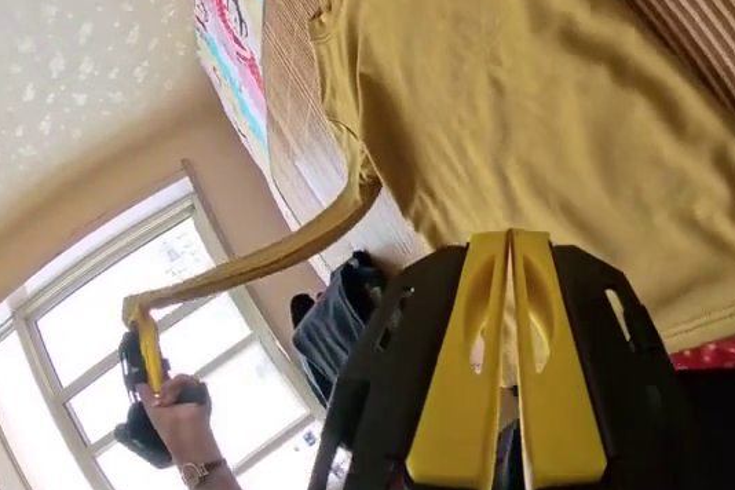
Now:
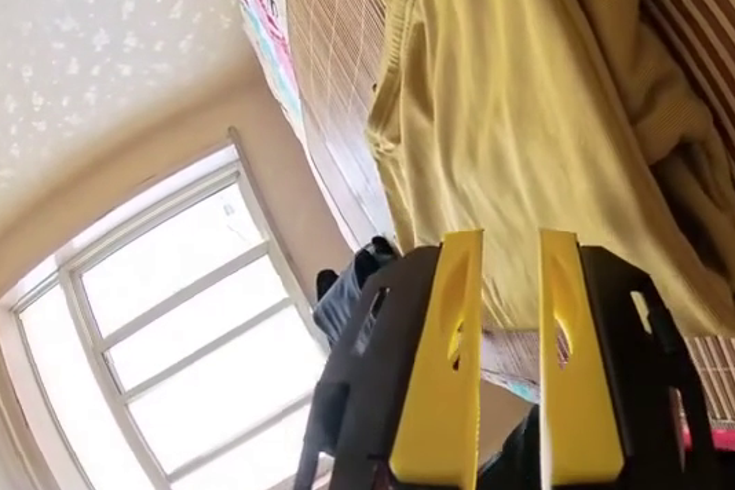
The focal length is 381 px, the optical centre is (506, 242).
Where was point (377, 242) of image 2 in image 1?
[359, 257]
